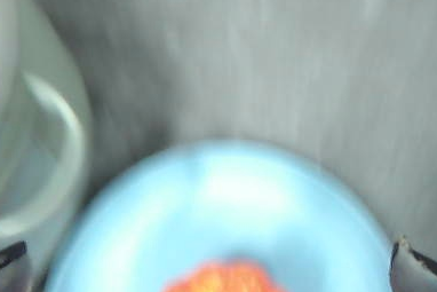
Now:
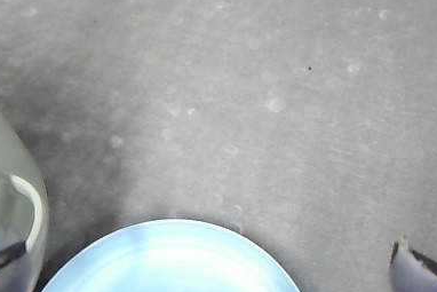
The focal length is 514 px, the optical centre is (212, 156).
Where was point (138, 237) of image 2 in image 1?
[197, 168]
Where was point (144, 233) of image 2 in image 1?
[204, 163]
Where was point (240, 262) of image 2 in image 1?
[318, 208]
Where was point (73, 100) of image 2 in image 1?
out of view
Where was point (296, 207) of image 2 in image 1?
[391, 143]
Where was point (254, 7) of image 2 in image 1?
out of view
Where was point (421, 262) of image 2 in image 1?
on the gripper
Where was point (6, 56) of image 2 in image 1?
out of view
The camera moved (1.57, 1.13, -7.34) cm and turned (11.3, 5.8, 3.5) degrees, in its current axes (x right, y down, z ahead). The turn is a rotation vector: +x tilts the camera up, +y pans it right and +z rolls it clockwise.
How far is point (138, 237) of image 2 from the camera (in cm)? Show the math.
Same point in image 1: (197, 168)
Lens distortion: small
With the camera's turn undone = (197, 168) rotated by (-11.3, -5.8, -3.5) degrees = (147, 274)
Parallax in y = 274 − 237 = 37 px
Pixels from centre = 274 − 156 = 118 px
Depth = (focal length × move down − pixels from centre × move ahead) / parallax = (514 × 1.13 − 118 × (-7.34)) / 37 = (580.82 − (-866.12)) / 37 = 1446.94 / 37 = 39.1 cm
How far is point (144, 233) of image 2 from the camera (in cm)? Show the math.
Same point in image 1: (204, 163)
Lens distortion: small
With the camera's turn undone = (204, 163) rotated by (-11.3, -5.8, -3.5) degrees = (154, 269)
Parallax in y = 269 − 233 = 36 px
Pixels from centre = 269 − 156 = 113 px
Depth = (focal length × move down − pixels from centre × move ahead) / parallax = (514 × 1.13 − 113 × (-7.34)) / 36 = (580.82 − (-829.42)) / 36 = 1410.24 / 36 = 39.2 cm
